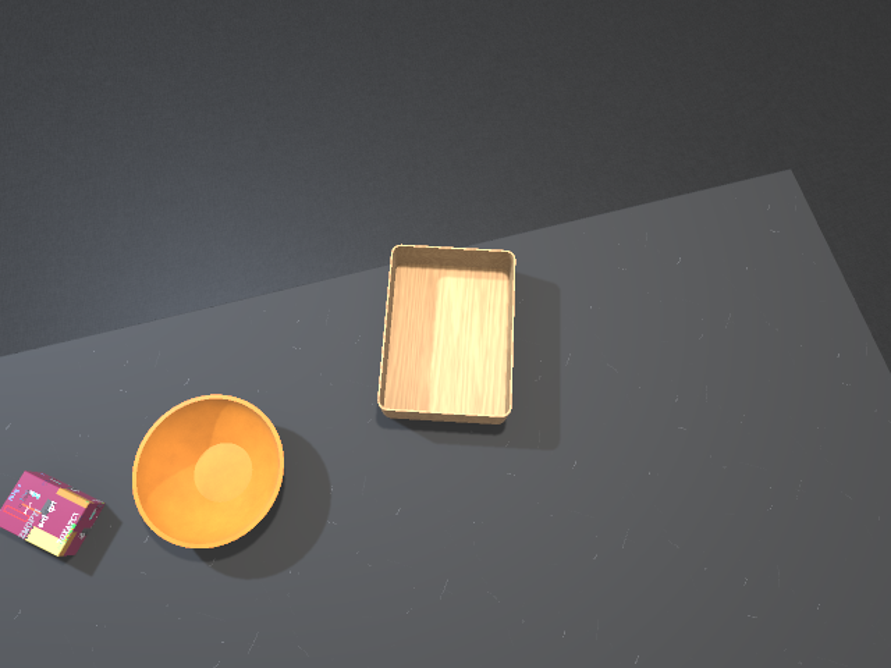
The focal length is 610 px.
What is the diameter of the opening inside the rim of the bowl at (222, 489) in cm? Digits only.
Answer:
16.2
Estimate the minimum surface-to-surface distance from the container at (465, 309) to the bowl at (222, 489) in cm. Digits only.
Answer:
12.0
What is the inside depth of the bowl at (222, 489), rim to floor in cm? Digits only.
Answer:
4.9
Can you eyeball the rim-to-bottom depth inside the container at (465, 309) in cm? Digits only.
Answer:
5.5
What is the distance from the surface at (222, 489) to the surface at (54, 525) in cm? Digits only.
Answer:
18.1
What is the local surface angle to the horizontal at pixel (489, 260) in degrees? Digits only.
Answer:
89
